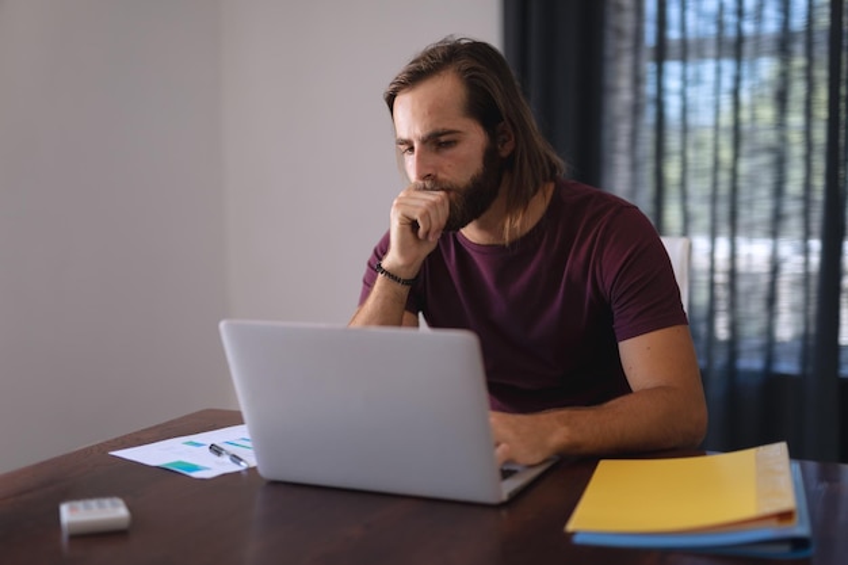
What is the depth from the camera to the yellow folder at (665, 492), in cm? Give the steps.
Edges: (573, 511), (793, 488)
True size parallel to the image plane ≈ 25.0 cm
Apparent size = sqrt((793 - 573)^2 + (511 - 488)^2) = 221 px
Focal length ≈ 1000 px
Depth = focal length * true size / apparent size = 1000 * 25.0 / 221 = 113.1 cm
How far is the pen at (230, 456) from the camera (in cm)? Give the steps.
Edges: (208, 446), (250, 466)
True size parallel to the image plane ≈ 6.7 cm
Apparent size = sqrt((250 - 208)^2 + (466 - 446)^2) = 47 px
Depth = focal length * true size / apparent size = 1000 * 6.7 / 47 = 142.6 cm
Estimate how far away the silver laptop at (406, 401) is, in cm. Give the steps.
Edges: (254, 449), (555, 461)
True size parallel to the image plane ≈ 35.3 cm
Apparent size = sqrt((555 - 254)^2 + (461 - 449)^2) = 301 px
Depth = focal length * true size / apparent size = 1000 * 35.3 / 301 = 117.3 cm
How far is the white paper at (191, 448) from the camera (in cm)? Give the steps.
Edges: (110, 454), (246, 427)
True size parallel to the image plane ≈ 20.3 cm
Apparent size = sqrt((246 - 110)^2 + (454 - 427)^2) = 139 px
Depth = focal length * true size / apparent size = 1000 * 20.3 / 139 = 146.0 cm
